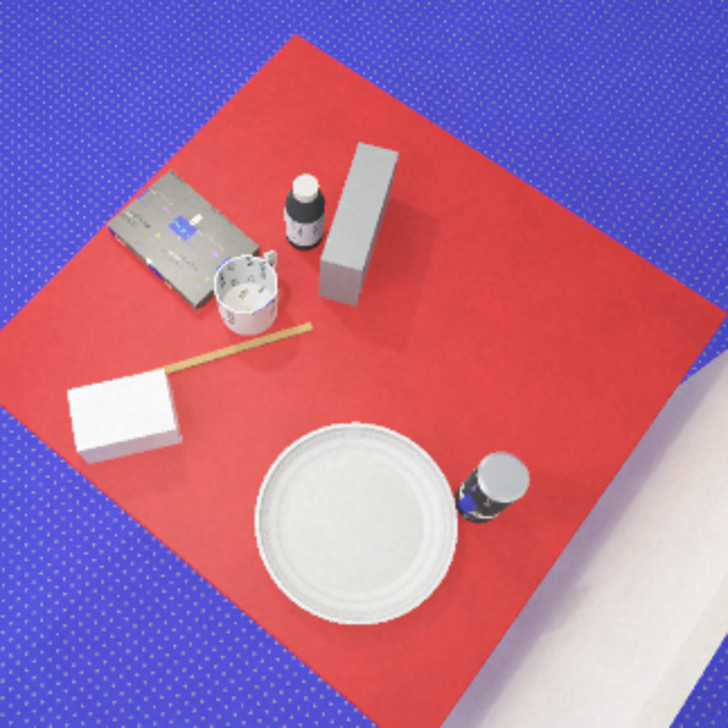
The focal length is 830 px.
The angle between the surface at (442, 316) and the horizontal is 0°.
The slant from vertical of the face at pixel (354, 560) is 90°.
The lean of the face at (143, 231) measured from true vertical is 90°.
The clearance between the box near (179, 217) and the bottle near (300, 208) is 4.0 centimeters.
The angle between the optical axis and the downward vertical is 21°.
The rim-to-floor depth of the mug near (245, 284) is 6.8 centimeters.
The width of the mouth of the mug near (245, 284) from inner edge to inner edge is 7.3 centimeters.
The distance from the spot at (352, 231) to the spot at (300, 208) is 7.1 centimeters.
